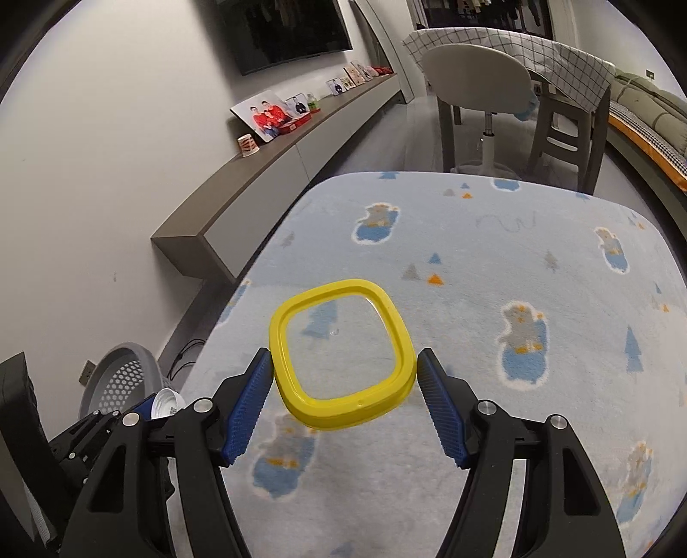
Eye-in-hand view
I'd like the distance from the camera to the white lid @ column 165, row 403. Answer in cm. About 17.1 centimeters
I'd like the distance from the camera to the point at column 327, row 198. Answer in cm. About 41.5 centimeters
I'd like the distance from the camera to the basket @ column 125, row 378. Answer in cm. About 33.9 centimeters
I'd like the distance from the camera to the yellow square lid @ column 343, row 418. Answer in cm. About 10.1 centimeters
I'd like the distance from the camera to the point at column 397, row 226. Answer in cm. About 33.1 centimeters
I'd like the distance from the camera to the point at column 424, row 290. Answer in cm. About 26.2 centimeters
